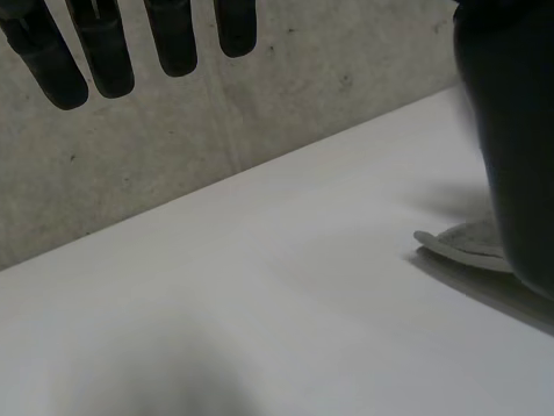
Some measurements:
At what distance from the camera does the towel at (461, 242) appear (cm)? ~30.4 cm.
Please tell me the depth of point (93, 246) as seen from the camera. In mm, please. ~530 mm.
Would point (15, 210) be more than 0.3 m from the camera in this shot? Yes.
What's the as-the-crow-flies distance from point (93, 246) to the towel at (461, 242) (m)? ~0.408 m.
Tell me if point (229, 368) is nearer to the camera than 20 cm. No.
